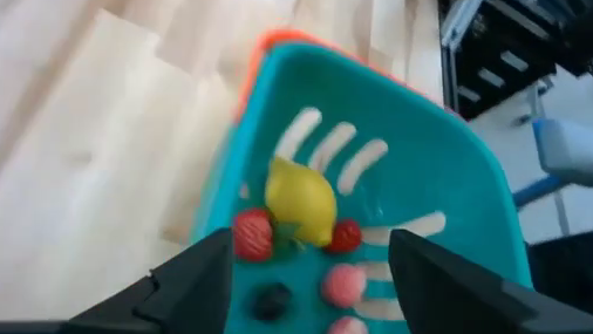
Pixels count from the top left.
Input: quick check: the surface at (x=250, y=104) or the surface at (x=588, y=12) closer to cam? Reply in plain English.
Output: The surface at (x=250, y=104) is the nearer one.
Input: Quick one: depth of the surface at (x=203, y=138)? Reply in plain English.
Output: About 262 mm.
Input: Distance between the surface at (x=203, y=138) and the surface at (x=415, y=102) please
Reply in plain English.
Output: I'd say 142 mm.
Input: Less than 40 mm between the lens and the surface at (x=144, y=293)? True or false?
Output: false
